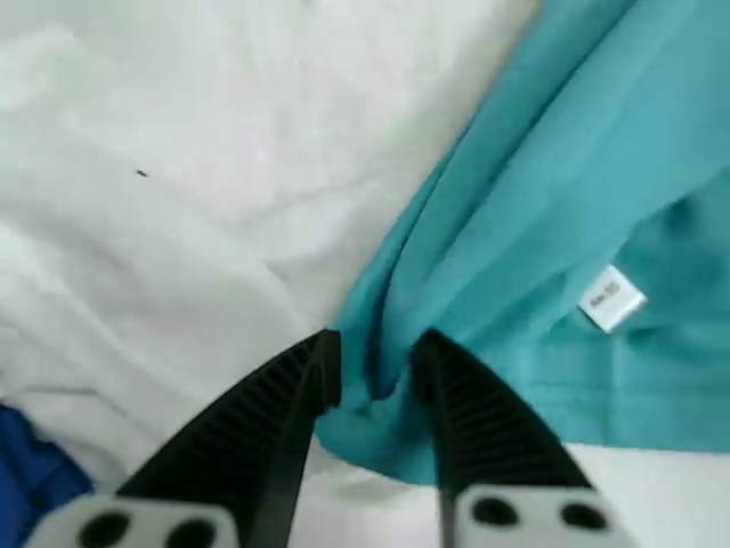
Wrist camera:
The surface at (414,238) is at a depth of 0.144 metres.
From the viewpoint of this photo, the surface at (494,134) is 0.141 metres away.
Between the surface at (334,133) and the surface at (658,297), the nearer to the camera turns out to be the surface at (658,297).
